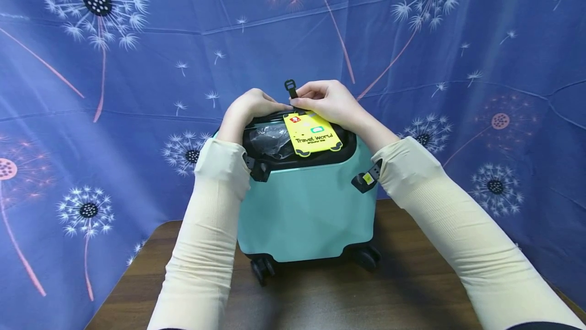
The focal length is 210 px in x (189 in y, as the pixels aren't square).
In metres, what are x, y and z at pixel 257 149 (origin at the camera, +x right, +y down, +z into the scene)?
(-0.048, -0.028, 0.340)

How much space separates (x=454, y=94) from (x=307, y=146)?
1.637 ft

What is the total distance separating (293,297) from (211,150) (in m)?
0.43

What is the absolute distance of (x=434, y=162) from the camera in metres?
0.24

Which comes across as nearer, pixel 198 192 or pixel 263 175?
pixel 198 192

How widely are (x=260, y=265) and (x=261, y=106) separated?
421 millimetres

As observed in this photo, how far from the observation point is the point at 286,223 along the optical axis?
0.43 m

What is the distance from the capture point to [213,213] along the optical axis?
247 mm

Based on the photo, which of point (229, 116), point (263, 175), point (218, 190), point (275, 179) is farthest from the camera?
point (275, 179)

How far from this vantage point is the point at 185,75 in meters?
0.46

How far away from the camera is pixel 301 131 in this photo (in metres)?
0.32

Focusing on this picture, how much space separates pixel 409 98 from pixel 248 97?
0.41 metres

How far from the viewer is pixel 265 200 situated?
39.2cm

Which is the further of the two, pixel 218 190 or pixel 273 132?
pixel 273 132

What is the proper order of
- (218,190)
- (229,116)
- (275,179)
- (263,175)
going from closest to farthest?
(218,190)
(229,116)
(263,175)
(275,179)

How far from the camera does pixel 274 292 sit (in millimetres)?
497

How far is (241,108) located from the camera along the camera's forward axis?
299mm

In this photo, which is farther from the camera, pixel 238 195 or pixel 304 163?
pixel 304 163

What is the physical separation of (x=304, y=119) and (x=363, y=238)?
318 millimetres

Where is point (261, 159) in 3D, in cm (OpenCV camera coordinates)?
(-4.3, -1.2, 35.8)

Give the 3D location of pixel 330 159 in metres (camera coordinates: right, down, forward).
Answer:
(0.070, -0.011, 0.347)

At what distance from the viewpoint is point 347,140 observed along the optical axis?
1.101 feet

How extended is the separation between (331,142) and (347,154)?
0.06 meters
